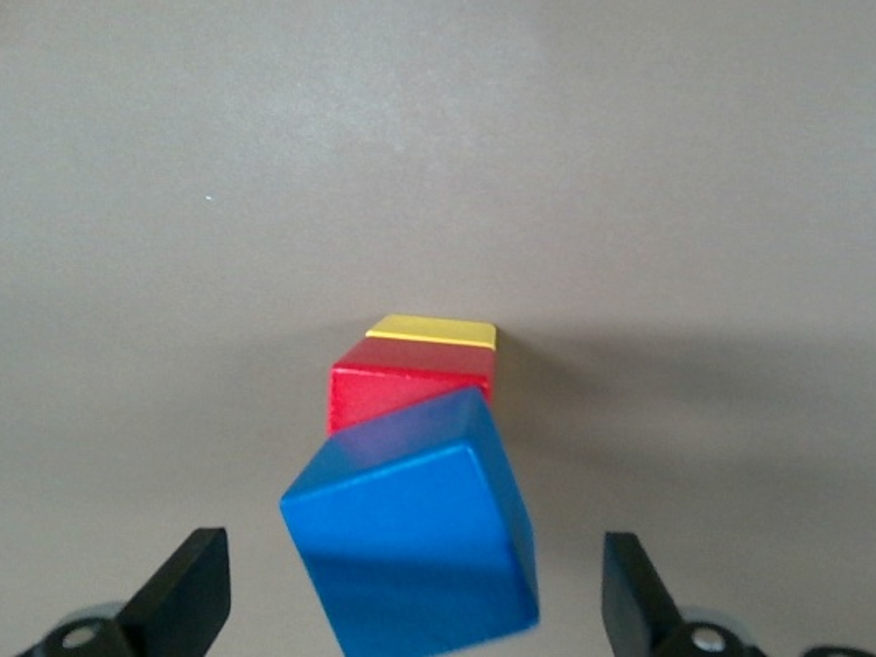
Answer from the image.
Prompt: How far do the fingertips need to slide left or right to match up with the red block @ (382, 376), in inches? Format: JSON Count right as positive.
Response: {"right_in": -0.5}

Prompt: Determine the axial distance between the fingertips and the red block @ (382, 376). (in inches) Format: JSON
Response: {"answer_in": 1.2}

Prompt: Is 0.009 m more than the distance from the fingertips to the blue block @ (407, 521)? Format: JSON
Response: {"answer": false}

